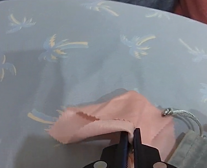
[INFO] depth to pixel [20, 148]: 12.6 centimetres
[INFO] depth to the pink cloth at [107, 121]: 13.5 centimetres
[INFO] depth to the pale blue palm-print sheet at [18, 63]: 17.1 centimetres
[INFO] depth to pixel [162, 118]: 15.4 centimetres
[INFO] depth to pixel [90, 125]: 13.4 centimetres
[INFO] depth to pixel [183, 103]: 16.9 centimetres
